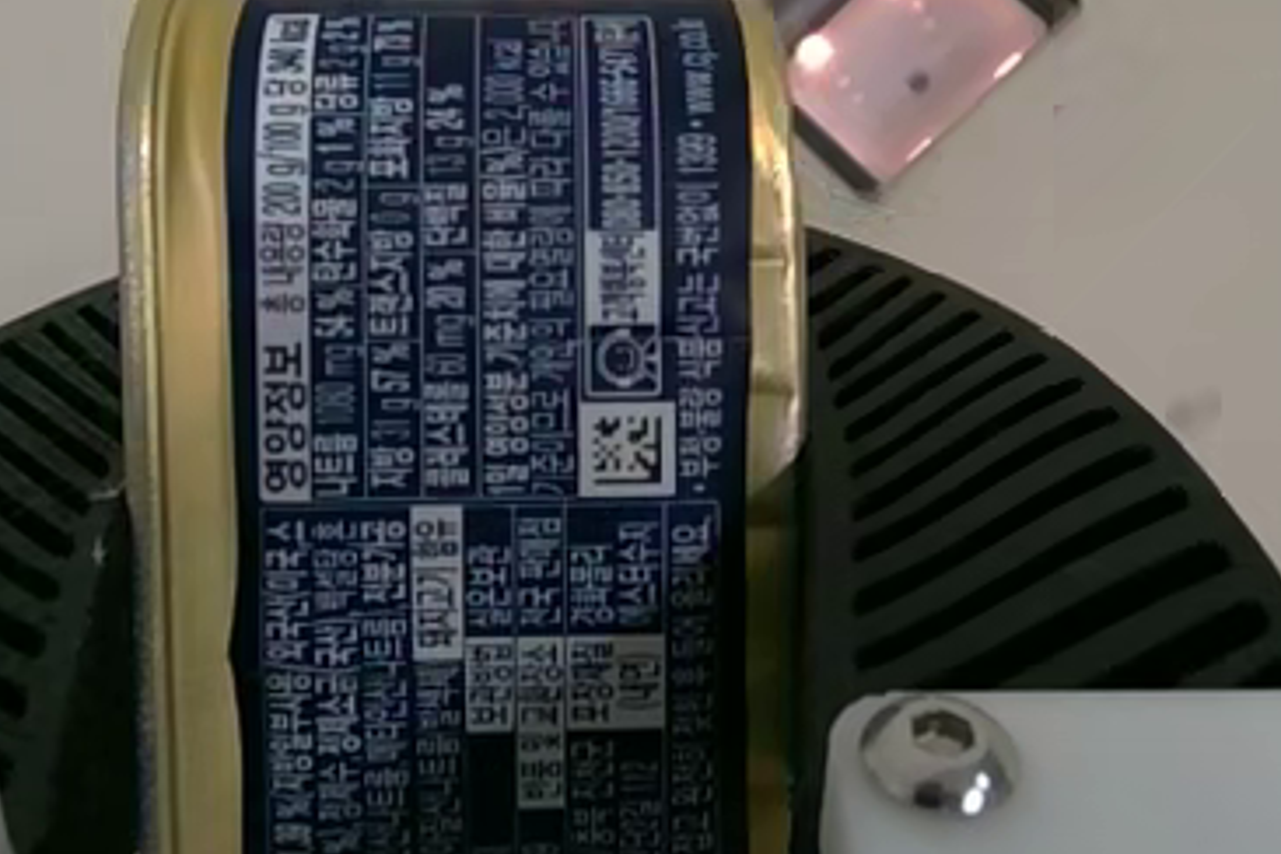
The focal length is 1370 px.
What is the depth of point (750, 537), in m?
0.098
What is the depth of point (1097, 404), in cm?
10.4
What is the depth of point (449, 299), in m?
0.096
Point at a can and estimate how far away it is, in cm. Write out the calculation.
Pixel: (495, 554)
Opposite edges: (138, 539), (789, 539)
Apparent size = 789 - 138 = 651 px
Real size ≈ 4.6 cm
Depth = focal length · real size / apparent size = 1370 · 4.6 / 651 = 9.7 cm
